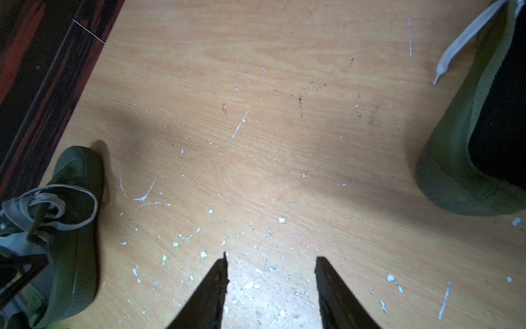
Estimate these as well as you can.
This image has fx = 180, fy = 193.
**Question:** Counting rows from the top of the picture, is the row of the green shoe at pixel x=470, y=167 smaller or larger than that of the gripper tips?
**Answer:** smaller

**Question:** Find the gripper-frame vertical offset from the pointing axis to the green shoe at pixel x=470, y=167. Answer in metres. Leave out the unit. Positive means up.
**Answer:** 0.025

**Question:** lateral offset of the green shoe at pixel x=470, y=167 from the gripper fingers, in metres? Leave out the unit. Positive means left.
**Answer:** -0.149

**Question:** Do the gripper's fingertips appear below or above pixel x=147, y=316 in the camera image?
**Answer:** above

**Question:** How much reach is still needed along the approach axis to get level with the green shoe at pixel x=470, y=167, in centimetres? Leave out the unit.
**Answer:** 5.7

